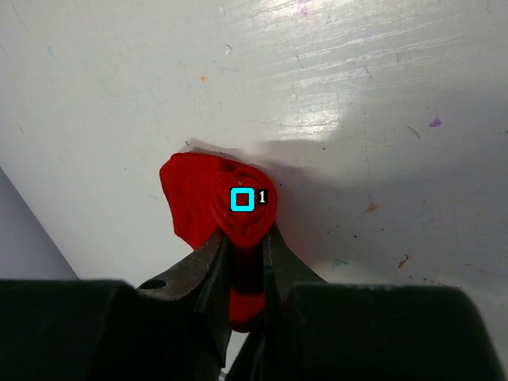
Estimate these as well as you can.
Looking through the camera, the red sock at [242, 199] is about 0.134 meters away.
